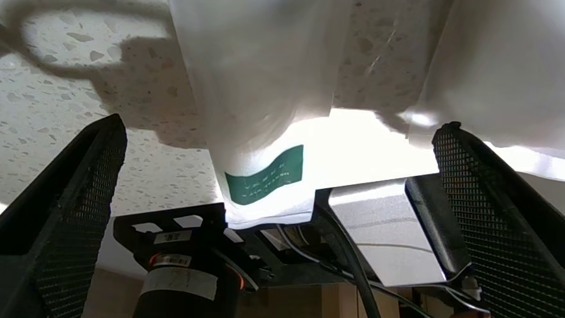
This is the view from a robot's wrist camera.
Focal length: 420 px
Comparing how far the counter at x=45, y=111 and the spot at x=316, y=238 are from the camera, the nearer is the counter at x=45, y=111.
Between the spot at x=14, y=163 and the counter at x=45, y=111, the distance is 5.2 cm.
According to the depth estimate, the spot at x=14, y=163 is 16.4 cm from the camera.
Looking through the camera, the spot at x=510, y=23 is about 8.6 cm away.
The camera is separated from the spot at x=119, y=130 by 11.2 cm.
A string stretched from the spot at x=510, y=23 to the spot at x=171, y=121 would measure 9.4 cm.
